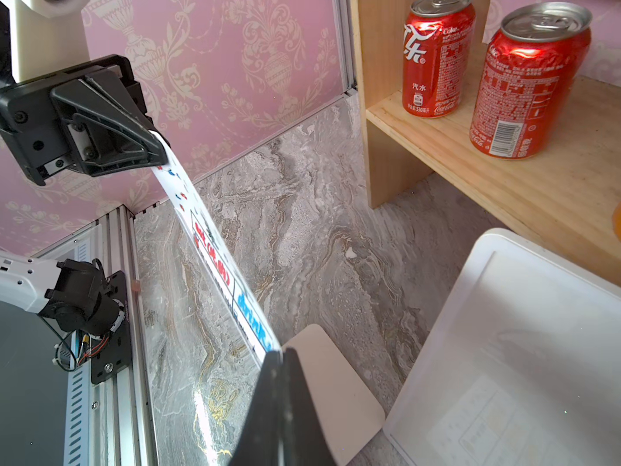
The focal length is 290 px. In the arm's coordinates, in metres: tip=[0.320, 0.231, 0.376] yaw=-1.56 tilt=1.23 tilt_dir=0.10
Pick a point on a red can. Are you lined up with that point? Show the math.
Red can: at (536, 52)
Going straight down, the gripper lands at: (351, 461)
Error right in the image ≈ 0.188 m
Error up in the image ≈ 0.196 m
Image right, in the arm's axes = (cos(yaw), sin(yaw)) = (cos(-1.56), sin(-1.56)) = (0.011, -1.000)
Image up, in the arm's axes = (-sin(yaw), cos(yaw)) = (1.000, 0.011)
Move = error right × image right + error up × image up = 0.188 × (0.011, -1.000) + 0.196 × (1.000, 0.011) = (0.198, -0.186) m
Goal = tip + move = (0.320, 0.231) + (0.198, -0.186) = (0.518, 0.045) m
Distance to move = √(0.198² + (-0.186)²) = 0.272 m
Lined up (within 0.02 m)? 0.272 ≥ 0.02, so no
